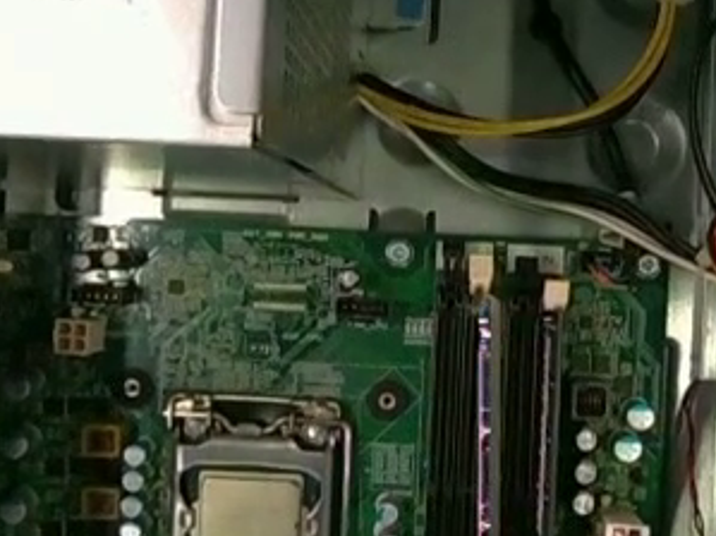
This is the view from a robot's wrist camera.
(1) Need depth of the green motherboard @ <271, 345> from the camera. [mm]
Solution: 281 mm
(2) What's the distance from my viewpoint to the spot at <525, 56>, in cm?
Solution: 28 cm
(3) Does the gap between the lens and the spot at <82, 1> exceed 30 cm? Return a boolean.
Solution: False
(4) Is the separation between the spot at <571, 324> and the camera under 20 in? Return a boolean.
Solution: True
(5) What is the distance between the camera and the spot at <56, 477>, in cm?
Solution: 29 cm
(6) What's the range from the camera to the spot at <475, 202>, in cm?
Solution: 28 cm
